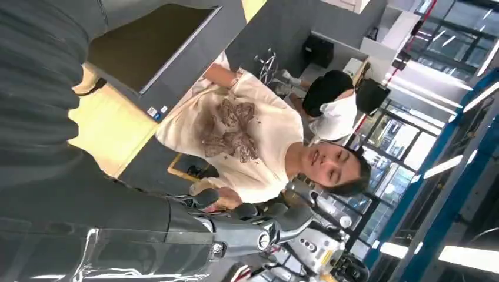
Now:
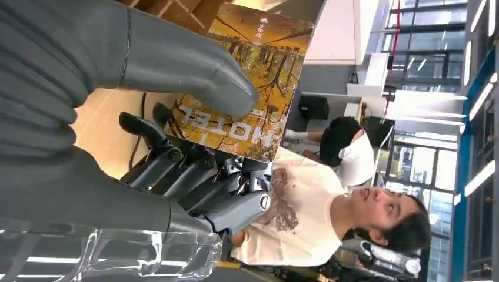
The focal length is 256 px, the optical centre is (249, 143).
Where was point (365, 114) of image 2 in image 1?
[365, 75]
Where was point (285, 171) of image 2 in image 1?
[253, 106]
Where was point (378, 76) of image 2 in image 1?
[399, 38]
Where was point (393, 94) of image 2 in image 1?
[405, 63]
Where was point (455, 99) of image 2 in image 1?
[461, 87]
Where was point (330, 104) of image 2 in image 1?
[336, 53]
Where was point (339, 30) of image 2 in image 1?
out of view
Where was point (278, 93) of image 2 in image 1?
out of view
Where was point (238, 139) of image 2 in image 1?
out of view
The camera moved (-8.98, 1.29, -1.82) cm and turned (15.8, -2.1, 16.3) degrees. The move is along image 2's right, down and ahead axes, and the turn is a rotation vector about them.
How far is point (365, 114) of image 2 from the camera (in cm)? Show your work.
In image 1: (365, 75)
Lens distortion: small
Without the rotation = (365, 75) rotated by (-15.8, 2.1, -16.3) degrees = (357, 116)
Disparity in x = 357 − 365 = -8 px, too small to triangulate
Depth by eye ≈ 279.0 cm
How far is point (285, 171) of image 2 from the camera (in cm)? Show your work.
In image 1: (253, 106)
Lens distortion: small
Without the rotation = (253, 106) rotated by (-15.8, 2.1, -16.3) degrees = (262, 175)
Disparity in x = 262 − 285 = -23 px
Pixels from centre = 262 − 249 = 13 px
Depth = (focal length × move right − pixels from centre × move ahead) / disparity = (256 × (-8.98) − 13 × (-1.82)) / (-23) = (-2298.88 − (-23.66)) / (-23) = -2275.22 / (-23) = 98.9 cm
